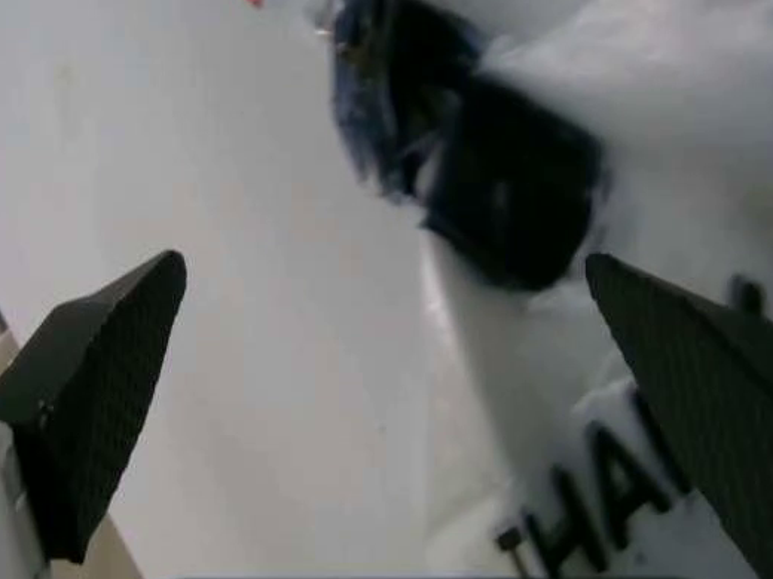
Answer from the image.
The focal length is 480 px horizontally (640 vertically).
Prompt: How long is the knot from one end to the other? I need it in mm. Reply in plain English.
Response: The longest visible dimension of the knot is 117 mm.

